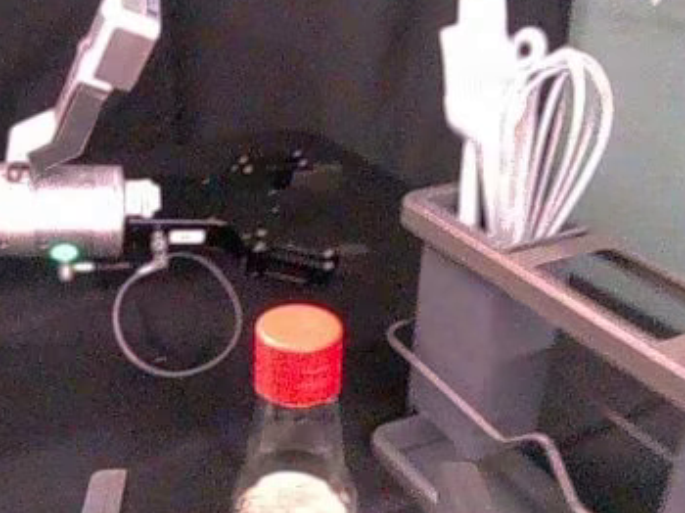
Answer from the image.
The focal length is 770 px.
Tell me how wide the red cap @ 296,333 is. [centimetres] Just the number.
2.9
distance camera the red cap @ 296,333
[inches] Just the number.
10.1
